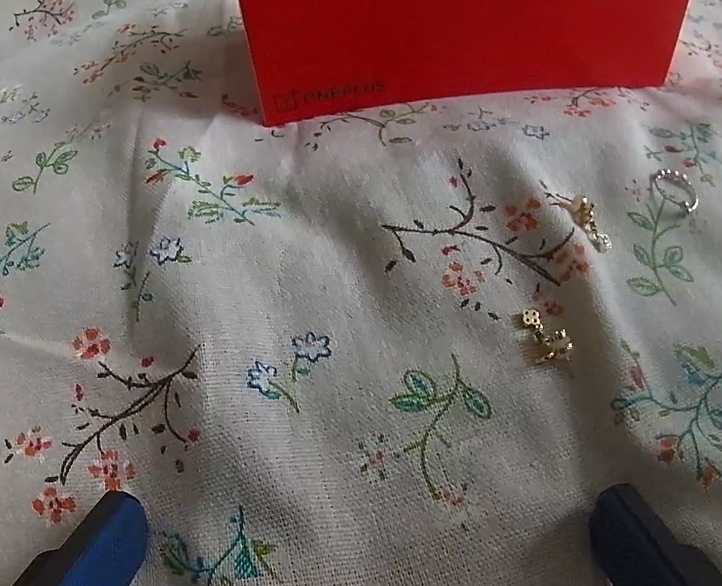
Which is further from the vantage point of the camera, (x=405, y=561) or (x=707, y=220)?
(x=707, y=220)

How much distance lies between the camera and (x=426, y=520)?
3.85 inches

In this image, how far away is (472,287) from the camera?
0.133 m

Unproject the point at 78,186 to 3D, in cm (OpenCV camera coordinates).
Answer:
(-10.0, -3.9, 16.3)

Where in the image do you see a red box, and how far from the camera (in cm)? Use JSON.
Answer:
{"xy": [462, 39], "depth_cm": 17.1}

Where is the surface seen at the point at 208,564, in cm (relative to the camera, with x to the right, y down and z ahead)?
(-3.1, 5.4, 9.1)

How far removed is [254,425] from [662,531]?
0.088 meters

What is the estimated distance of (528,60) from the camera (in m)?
0.182

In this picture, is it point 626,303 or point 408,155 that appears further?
point 408,155

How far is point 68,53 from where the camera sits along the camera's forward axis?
0.239 meters

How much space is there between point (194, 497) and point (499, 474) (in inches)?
2.57

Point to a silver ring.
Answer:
(676,192)

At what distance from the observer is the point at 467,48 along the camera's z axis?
0.575 feet

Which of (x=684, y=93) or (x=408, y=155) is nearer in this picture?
(x=408, y=155)

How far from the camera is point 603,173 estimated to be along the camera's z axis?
15.5cm

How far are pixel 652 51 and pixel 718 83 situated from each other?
0.046m

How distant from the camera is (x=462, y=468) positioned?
0.347 ft

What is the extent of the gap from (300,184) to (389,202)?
0.096ft

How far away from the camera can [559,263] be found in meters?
0.135
